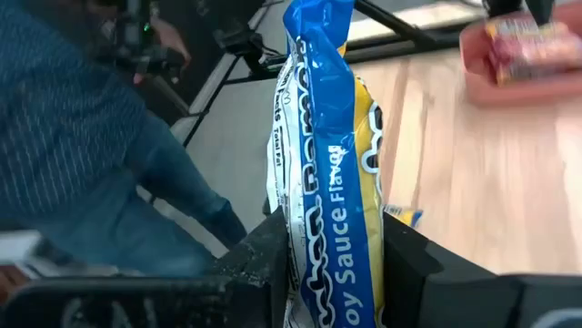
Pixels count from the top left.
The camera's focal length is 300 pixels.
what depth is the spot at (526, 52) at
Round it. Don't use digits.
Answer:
forty-five centimetres
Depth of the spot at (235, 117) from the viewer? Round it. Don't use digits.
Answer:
two hundred forty-five centimetres
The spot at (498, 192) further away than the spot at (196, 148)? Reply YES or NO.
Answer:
NO
